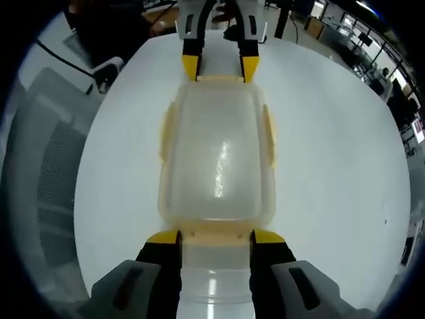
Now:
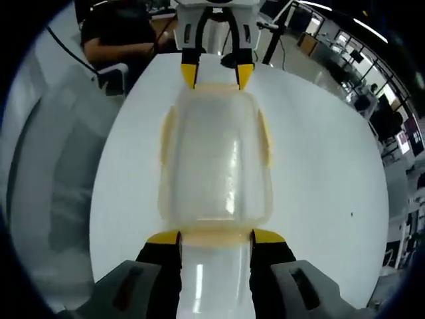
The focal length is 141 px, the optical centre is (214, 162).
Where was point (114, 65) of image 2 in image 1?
[108, 60]
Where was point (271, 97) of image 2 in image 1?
[293, 72]
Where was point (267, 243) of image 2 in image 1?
on the gripper
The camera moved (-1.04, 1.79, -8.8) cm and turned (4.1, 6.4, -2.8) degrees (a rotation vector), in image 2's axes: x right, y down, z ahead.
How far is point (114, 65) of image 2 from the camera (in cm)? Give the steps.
Match in image 1: (108, 60)
Lens distortion: too large to triangulate
Estimated depth ≈ 42.4 cm
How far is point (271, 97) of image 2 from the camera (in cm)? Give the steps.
Match in image 1: (293, 72)
Lens distortion: too large to triangulate
Estimated depth ≈ 31.1 cm
